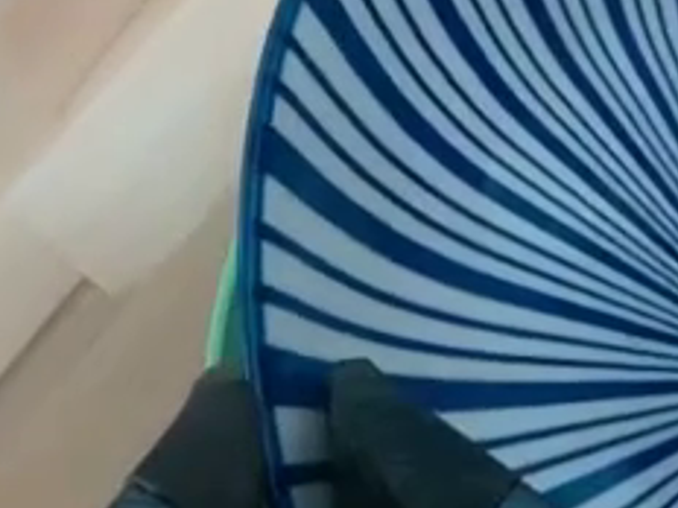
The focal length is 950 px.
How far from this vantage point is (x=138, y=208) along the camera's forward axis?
211 mm

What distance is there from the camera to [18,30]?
222mm

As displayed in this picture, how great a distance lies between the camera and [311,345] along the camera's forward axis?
0.371 feet

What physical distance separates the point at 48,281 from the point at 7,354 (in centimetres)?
1.8

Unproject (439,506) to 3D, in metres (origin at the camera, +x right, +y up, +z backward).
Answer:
(0.007, -0.019, -0.072)

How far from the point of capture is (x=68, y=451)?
19.8 centimetres

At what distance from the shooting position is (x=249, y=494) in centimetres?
7.3

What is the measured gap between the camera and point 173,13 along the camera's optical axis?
0.733 feet

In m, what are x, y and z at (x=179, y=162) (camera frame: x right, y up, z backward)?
(-0.037, 0.021, -0.214)

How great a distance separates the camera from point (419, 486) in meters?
0.076

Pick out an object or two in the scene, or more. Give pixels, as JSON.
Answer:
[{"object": "striped plate", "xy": [673, 258]}]

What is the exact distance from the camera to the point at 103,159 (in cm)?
21.4
